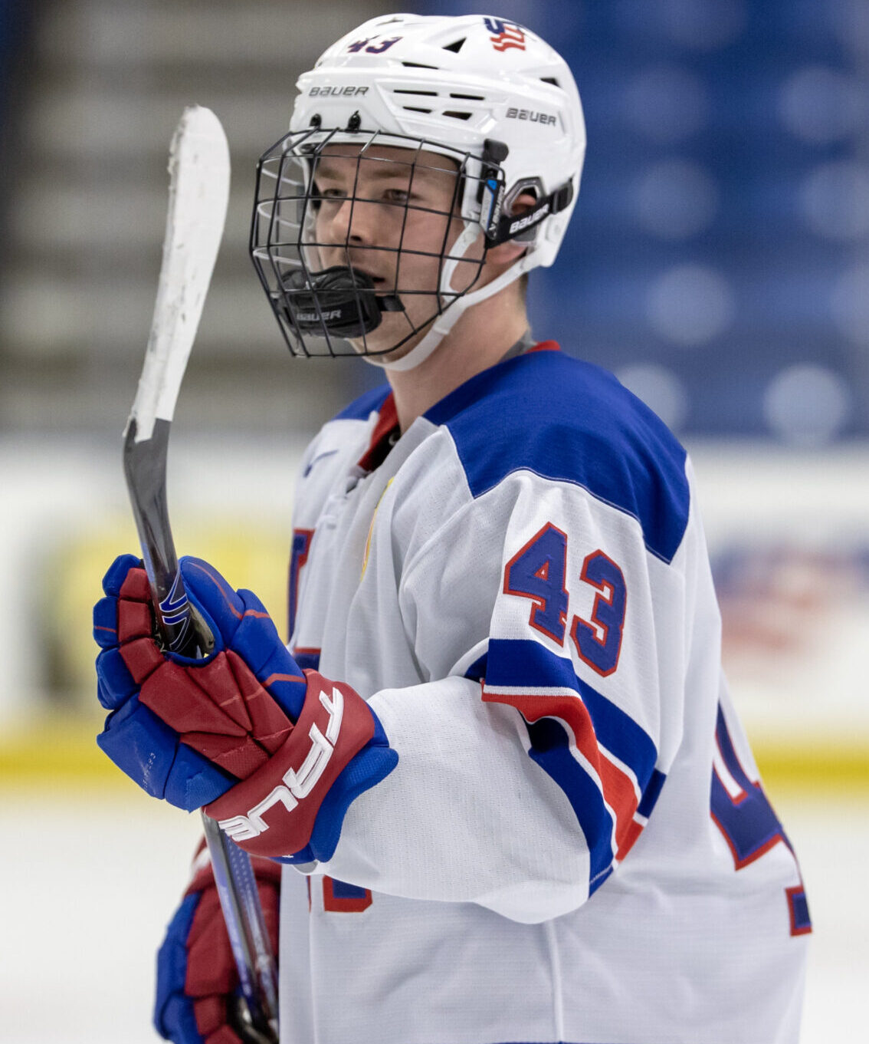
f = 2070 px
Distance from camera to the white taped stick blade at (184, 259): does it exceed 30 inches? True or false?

true

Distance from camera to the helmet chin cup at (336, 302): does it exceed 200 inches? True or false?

false

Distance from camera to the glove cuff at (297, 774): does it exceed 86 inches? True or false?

false

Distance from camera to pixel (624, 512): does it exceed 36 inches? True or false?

true

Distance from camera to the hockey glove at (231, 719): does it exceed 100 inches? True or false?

false

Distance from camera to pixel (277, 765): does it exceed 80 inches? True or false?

false

